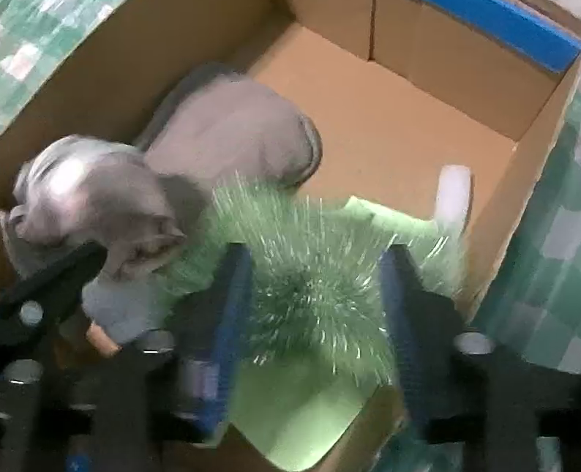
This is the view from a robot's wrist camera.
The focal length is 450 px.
distance from the surface at x=177, y=140 to the surface at x=80, y=133 is roughly 61 mm
From the camera's viewpoint, the closer of the surface at x=547, y=52 and the surface at x=440, y=411 is the surface at x=440, y=411.
The surface at x=80, y=133 is at a depth of 247 mm.
A straight line from the surface at x=333, y=4 to the surface at x=16, y=429 would be 296 mm long.
Between the surface at x=333, y=4 and the surface at x=16, y=429, the one more in the foreground is the surface at x=16, y=429.
